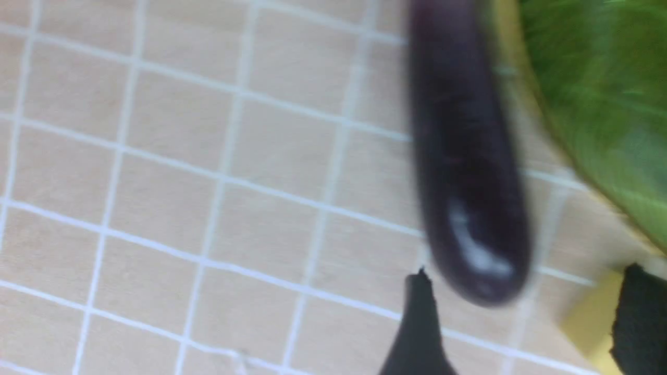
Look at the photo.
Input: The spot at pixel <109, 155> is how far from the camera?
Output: 21.9 centimeters
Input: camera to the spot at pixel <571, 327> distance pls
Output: 20.9 centimeters
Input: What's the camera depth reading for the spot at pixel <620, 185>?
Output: 20.3 centimeters
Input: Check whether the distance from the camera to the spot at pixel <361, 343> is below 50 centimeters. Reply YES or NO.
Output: YES
